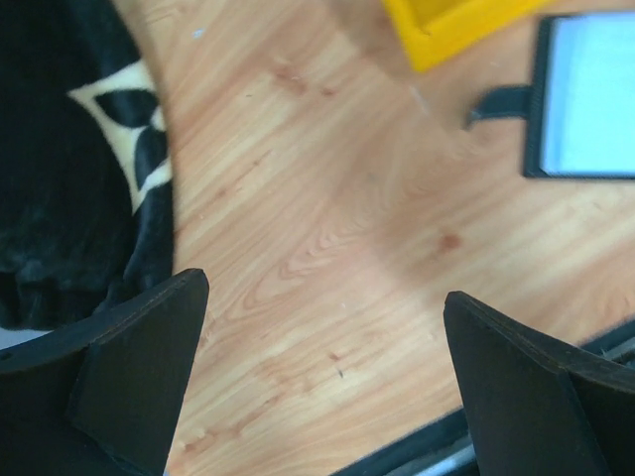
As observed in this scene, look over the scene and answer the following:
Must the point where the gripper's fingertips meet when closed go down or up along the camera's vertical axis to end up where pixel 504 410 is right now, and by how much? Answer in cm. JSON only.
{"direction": "down", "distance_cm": 2.0}

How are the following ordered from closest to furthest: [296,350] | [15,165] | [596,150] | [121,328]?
[121,328] → [15,165] → [596,150] → [296,350]

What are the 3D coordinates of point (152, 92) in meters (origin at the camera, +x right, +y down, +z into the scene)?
(-0.123, -0.108, 0.320)

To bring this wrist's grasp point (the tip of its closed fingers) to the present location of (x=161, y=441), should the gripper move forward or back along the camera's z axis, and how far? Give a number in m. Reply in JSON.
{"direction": "back", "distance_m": 0.034}

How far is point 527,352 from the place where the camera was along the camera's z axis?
89mm

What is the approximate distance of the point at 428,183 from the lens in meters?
0.309

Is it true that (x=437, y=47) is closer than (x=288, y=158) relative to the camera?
Yes

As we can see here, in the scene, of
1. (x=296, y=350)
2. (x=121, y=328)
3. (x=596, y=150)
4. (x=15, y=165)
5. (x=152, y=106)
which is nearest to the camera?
(x=121, y=328)

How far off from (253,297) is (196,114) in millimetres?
153

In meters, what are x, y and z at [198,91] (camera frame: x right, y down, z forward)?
(-0.092, -0.114, 0.335)

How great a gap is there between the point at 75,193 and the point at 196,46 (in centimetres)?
14.3

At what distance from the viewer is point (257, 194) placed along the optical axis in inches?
13.37

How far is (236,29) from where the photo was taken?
320 millimetres

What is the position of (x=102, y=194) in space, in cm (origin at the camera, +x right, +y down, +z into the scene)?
(-15.4, -3.1, 30.8)

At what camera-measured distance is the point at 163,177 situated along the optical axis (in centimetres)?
33.4

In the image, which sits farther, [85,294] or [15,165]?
[85,294]

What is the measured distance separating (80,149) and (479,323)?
0.282 m

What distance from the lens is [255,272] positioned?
1.155 feet

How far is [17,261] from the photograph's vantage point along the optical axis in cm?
28.0

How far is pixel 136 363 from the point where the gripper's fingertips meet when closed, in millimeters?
66

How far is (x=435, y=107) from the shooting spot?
298mm

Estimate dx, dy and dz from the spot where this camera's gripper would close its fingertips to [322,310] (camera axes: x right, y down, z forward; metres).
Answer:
(0.004, 0.039, 0.196)

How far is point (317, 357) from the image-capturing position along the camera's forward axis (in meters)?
0.354

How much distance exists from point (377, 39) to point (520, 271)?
0.193 m

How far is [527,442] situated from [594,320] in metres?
0.264

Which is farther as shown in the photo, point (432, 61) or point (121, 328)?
point (432, 61)

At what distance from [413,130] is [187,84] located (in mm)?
178
